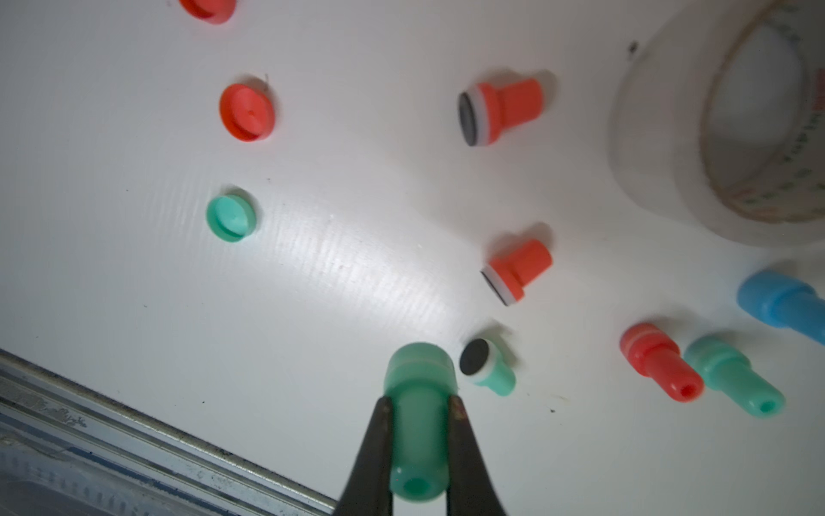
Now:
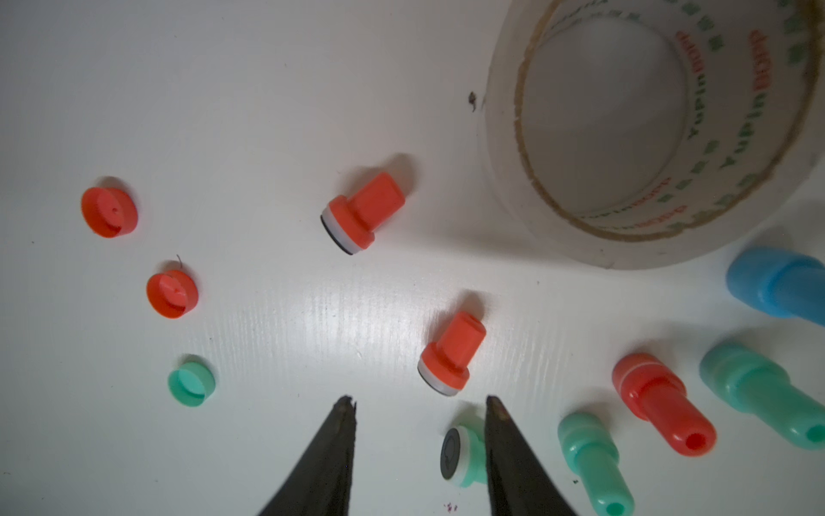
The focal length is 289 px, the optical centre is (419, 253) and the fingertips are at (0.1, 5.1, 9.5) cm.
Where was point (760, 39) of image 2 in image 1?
out of view
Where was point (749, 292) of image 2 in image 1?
[755, 302]
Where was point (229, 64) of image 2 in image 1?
out of view
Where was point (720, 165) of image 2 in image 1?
[811, 187]
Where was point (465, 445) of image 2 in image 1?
[493, 355]
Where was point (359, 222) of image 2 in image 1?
[500, 115]
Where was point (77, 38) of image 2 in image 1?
out of view
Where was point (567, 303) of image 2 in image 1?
[618, 265]
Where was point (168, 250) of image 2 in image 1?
[257, 64]
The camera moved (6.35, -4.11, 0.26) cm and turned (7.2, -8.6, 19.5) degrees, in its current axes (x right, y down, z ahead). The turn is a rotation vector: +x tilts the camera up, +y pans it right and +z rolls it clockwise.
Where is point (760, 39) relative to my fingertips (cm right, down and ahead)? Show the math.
In image 1: out of view, so can't triangulate
Depth by eye ≈ 9.3 cm
Right of the camera ≈ 11.0 cm
Down from the camera ≈ -6.5 cm
Offset = (right, down, depth) − fingertips = (11.0, -6.5, 9.3) − (0.1, 5.1, 9.5) = (10.9, -11.6, -0.2) cm
Between the fingers? no
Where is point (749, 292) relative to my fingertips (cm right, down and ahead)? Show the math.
In image 1: (755, 302)
Lens distortion: small
Without the rotation = (755, 302) rotated by (-7.2, 8.6, -19.5) degrees = (884, 203)
Disparity in x = 884 − 749 = 135 px
Pixels from centre = 884 − 419 = 465 px
Depth = (focal length × move right − pixels from centre × move ahead) ÷ disparity = (289 × 6.35 − 465 × 0.26) ÷ 135 = (1835.15 − 120.9) ÷ 135 = 1714.25 ÷ 135 = 12.7 cm
Right of the camera ≈ 14.6 cm
Down from the camera ≈ 1.6 cm
Offset = (right, down, depth) − fingertips = (14.6, 1.6, 12.7) − (0.1, 5.1, 9.5) = (14.5, -3.5, 3.2) cm
Between the fingers? no
